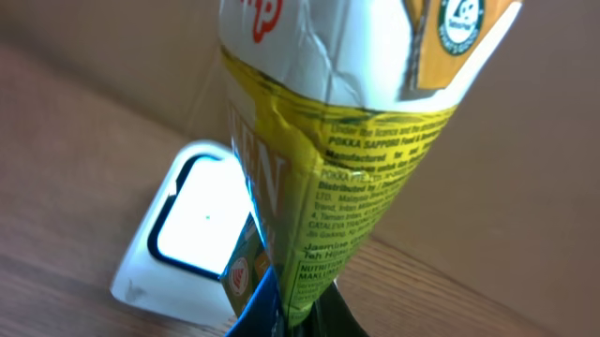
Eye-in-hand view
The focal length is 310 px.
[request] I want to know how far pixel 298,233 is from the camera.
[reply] 63mm
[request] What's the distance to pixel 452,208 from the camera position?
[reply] 332mm
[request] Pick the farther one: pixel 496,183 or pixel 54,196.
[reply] pixel 496,183
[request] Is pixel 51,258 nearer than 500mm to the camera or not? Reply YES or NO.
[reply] YES
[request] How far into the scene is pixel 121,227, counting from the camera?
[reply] 254mm
